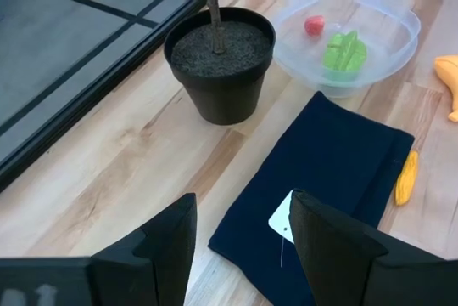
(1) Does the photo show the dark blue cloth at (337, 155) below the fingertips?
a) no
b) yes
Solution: a) no
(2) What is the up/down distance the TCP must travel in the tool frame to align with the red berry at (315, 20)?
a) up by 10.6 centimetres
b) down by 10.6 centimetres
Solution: a) up by 10.6 centimetres
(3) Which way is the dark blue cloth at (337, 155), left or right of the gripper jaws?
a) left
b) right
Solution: b) right
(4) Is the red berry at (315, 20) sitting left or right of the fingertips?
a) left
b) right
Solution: b) right
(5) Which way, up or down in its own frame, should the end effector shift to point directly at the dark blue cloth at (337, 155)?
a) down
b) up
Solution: a) down
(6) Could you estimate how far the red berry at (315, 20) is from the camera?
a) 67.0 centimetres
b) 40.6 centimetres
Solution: b) 40.6 centimetres
